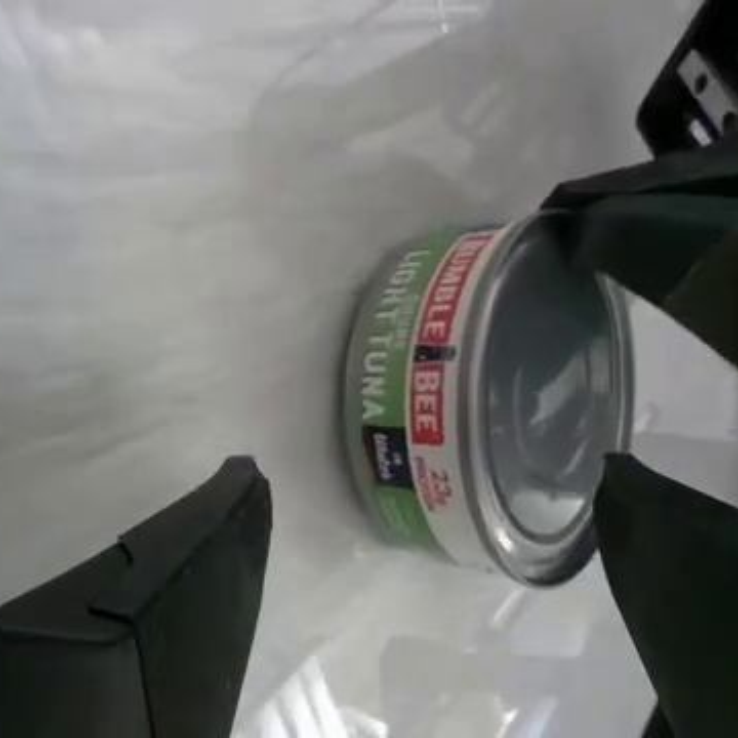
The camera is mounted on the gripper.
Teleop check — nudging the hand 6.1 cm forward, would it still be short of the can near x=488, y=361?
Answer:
No.
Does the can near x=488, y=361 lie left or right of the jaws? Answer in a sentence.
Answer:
The can near x=488, y=361 lies to the gripper's right.
